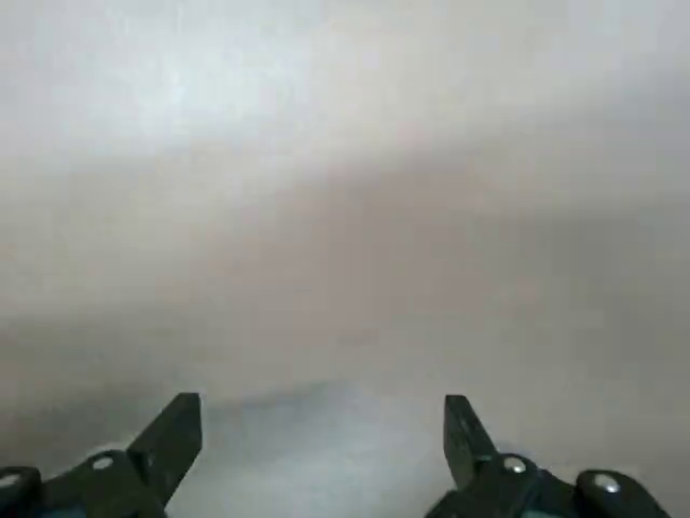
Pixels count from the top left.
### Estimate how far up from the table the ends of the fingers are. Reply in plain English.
The drop is 2.5in.

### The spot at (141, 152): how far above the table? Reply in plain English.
It's 0.0in up.

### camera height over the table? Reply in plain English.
It's 7.8in up.

